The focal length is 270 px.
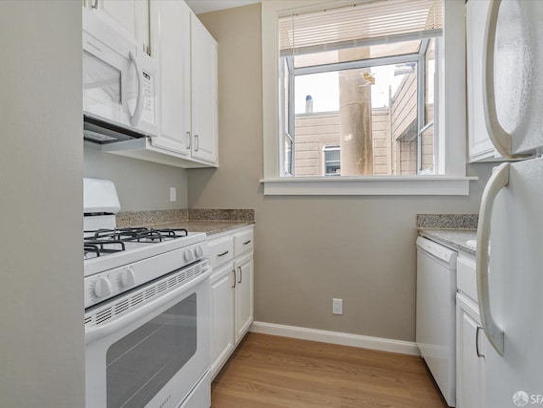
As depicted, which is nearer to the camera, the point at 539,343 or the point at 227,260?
the point at 539,343

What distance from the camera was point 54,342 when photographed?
0.46 m

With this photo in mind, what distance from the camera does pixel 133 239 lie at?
1207 millimetres

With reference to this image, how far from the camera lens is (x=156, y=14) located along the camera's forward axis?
62.5 inches

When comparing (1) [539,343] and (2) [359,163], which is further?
(2) [359,163]

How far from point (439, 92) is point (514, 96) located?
5.80 feet

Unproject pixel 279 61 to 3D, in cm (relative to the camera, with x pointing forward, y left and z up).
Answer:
(229, -6, 119)

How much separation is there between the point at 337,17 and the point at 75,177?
238cm

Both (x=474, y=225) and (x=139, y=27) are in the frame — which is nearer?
(x=139, y=27)

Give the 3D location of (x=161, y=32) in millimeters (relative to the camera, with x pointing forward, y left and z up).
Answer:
(1641, 661, 1033)

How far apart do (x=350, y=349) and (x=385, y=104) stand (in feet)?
6.51

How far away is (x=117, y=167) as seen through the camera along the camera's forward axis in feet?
5.76

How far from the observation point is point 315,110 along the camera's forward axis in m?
2.43

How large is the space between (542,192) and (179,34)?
2054 millimetres

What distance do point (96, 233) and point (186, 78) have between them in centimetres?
121

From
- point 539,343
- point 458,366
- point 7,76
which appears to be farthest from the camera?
point 458,366

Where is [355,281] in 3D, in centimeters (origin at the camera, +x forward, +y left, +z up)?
(214, -66, -61)

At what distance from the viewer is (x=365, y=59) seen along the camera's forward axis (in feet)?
7.55

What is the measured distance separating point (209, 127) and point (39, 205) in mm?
1891

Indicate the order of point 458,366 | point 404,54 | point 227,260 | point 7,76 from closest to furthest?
1. point 7,76
2. point 458,366
3. point 227,260
4. point 404,54

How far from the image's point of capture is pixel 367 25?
2161mm

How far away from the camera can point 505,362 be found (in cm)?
59

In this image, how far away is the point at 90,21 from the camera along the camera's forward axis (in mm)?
1065
